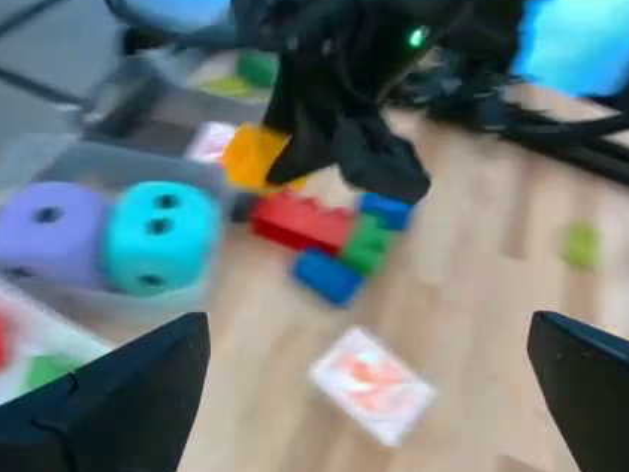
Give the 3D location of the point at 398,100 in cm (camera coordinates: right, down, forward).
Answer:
(12.2, -19.6, 70.5)

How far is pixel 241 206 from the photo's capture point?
0.50 metres

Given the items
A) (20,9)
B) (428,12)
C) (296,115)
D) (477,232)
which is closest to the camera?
(428,12)

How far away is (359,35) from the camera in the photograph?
25.3 centimetres

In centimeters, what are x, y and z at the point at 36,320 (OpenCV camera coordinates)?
(-19.8, 6.1, 35.0)

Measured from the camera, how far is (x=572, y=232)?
1.934 feet

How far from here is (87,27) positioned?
7.253 feet

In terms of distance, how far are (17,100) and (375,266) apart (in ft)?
6.15

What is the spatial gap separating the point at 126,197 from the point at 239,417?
204mm

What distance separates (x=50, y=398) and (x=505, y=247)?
55.7cm

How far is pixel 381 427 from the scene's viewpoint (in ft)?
1.26

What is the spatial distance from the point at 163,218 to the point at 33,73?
1.96 m

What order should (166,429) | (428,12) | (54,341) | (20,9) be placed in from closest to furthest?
(166,429), (428,12), (54,341), (20,9)

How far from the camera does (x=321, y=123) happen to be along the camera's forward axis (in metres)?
0.28

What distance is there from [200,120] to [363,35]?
374mm

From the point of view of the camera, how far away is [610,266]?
1.850ft

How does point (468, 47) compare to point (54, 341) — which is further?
point (468, 47)

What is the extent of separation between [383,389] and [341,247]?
5.71 inches

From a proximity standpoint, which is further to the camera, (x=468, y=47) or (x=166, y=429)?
(x=468, y=47)

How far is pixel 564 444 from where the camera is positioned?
1.371 feet

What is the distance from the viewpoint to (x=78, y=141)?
0.45m

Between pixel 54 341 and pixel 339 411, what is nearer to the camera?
pixel 54 341

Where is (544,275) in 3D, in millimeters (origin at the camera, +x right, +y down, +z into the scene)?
(263, 45, 540)
